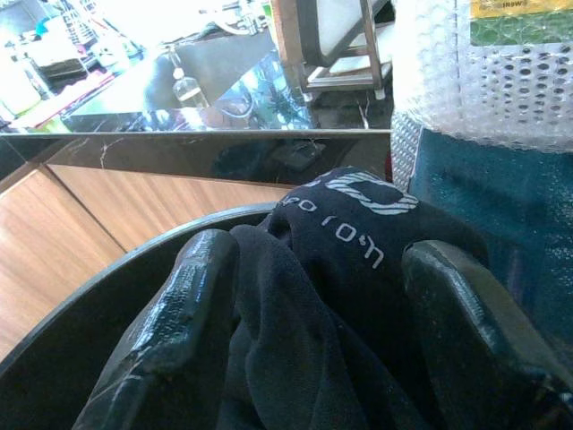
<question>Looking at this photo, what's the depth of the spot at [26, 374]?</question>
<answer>211 mm</answer>
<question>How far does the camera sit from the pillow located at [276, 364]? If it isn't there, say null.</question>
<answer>null</answer>
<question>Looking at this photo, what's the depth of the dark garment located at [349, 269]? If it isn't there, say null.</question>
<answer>127 mm</answer>
